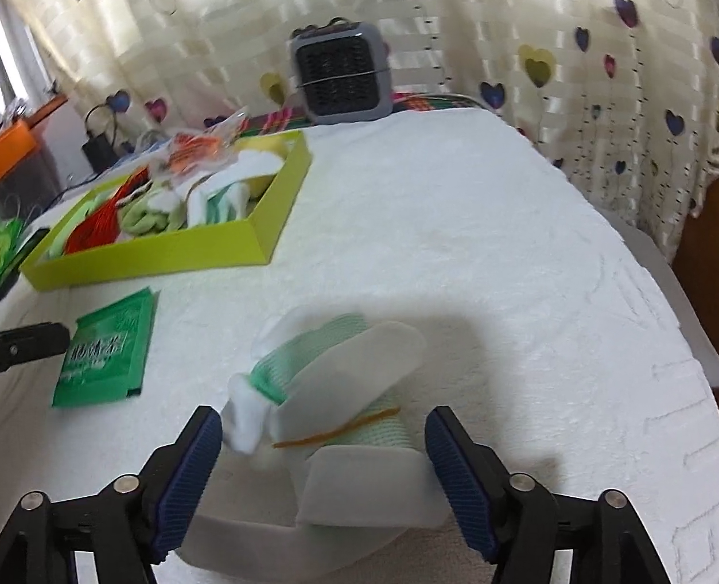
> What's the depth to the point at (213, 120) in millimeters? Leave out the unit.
528
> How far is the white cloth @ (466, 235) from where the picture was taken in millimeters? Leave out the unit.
206
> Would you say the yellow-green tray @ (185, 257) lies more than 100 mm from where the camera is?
yes
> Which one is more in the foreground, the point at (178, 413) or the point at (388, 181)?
point at (178, 413)
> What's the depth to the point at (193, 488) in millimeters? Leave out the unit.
74
